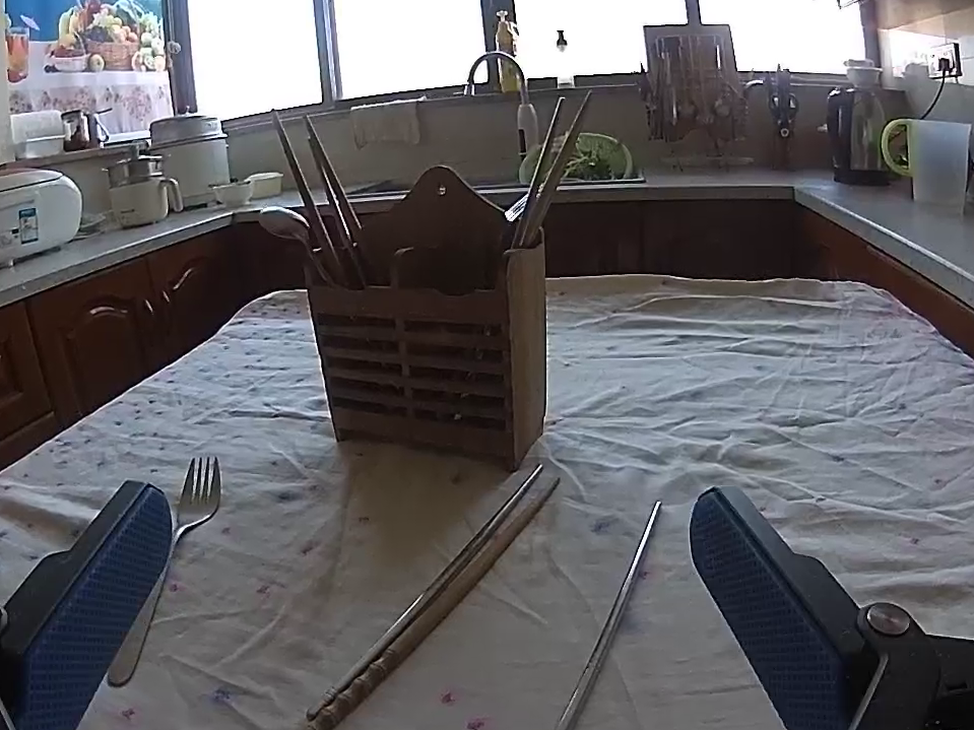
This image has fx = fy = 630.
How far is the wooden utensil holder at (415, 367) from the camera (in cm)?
43.5
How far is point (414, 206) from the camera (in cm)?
44.1
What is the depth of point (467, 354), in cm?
38.0
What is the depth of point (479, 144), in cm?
192.6
